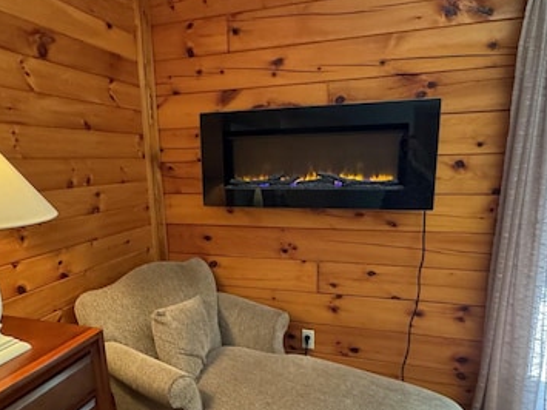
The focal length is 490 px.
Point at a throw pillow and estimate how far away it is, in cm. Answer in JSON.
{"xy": [182, 335], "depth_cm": 210.6}
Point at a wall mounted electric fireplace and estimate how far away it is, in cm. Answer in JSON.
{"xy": [324, 154], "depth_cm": 241.4}
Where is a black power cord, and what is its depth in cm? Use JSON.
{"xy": [416, 295], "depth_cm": 240.4}
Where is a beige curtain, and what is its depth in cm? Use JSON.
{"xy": [532, 208], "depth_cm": 205.2}
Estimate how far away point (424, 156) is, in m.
2.221
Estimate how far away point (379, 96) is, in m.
2.276
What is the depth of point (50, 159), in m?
2.026
